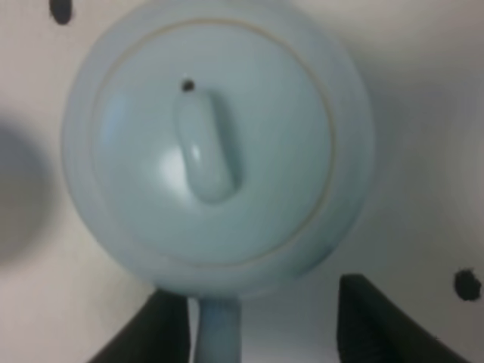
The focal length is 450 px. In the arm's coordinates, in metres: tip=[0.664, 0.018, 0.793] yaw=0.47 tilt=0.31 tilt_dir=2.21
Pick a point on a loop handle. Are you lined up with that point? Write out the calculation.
Loop handle: at (218, 333)
Where the gripper would land: (260, 262)
Gap right in the image ≈ -0.009 m
Gap up in the image ≈ -0.002 m
Image right, in the arm's axes = (cos(yaw), sin(yaw)) = (cos(0.47), sin(0.47)) = (0.892, 0.453)
Image up, in the arm's axes = (-sin(yaw), cos(yaw)) = (-0.453, 0.892)
Move = gap right × image right + gap up × image up = -0.009 × (0.892, 0.453) + (-0.002) × (-0.453, 0.892) = (-0.007, -0.006) m
Goal = tip + move = (0.664, 0.018) + (-0.007, -0.006) = (0.657, 0.012) m
Distance to move = √((-0.007)² + (-0.006)²) = 0.009 m
Lined up (within 0.02 m)? 0.009 < 0.02, so yes
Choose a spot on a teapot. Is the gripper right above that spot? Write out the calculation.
Teapot: at (219, 144)
Where the gripper would land: (260, 262)
Gap right in the image ≈ -0.006 m
Gap up in the image ≈ 0.040 m
Image right, in the arm's axes = (cos(yaw), sin(yaw)) = (cos(0.47), sin(0.47)) = (0.892, 0.453)
Image up, in the arm's axes = (-sin(yaw), cos(yaw)) = (-0.453, 0.892)
Move = gap right × image right + gap up × image up = -0.006 × (0.892, 0.453) + 0.040 × (-0.453, 0.892) = (-0.023, 0.033) m
Goal = tip + move = (0.664, 0.018) + (-0.023, 0.033) = (0.641, 0.051) m
Distance to move = √((-0.023)² + 0.033²) = 0.040 m
Lined up (within 0.02 m)? 0.040 ≥ 0.02, so no
